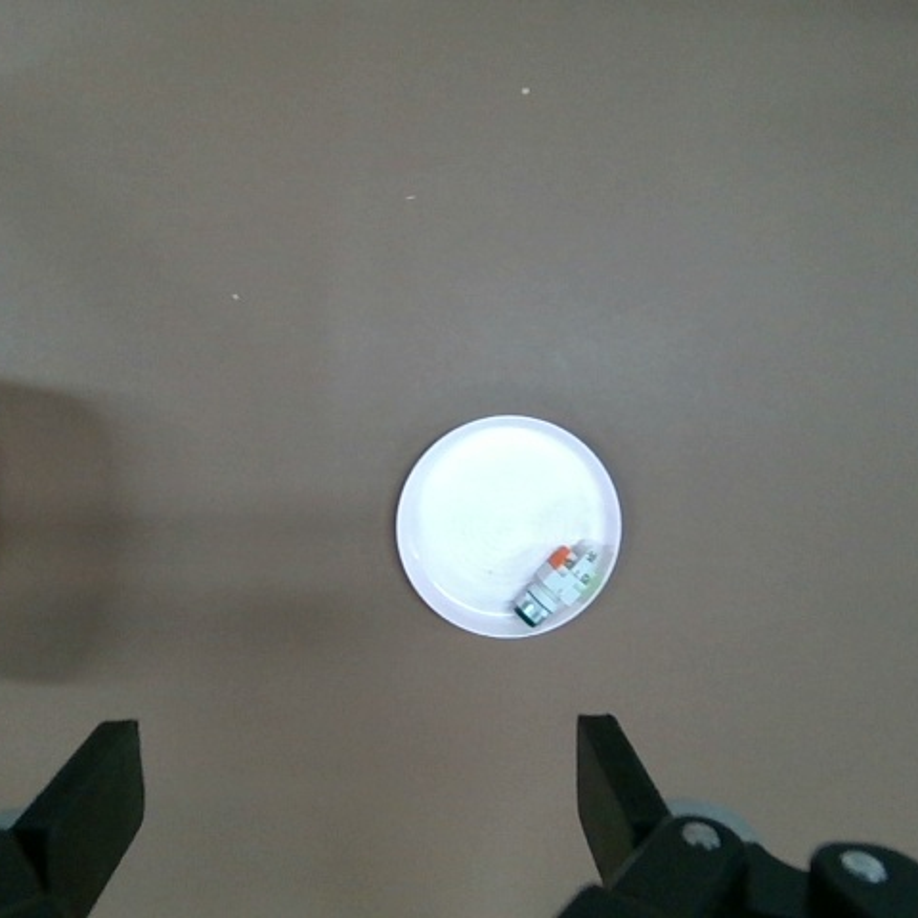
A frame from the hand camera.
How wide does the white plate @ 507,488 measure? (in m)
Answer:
0.185 m
